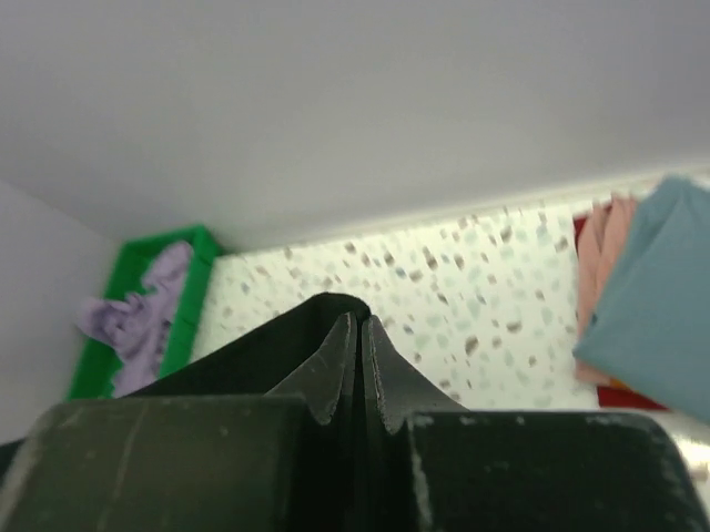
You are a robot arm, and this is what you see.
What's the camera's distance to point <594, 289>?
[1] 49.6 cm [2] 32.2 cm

[1] 49.6 cm

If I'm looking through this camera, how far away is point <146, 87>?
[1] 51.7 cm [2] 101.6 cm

[1] 51.7 cm

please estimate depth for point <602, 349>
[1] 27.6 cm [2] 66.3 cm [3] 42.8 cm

[3] 42.8 cm

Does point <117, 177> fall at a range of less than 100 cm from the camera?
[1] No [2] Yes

[2] Yes

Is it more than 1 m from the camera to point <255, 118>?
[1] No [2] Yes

[1] No

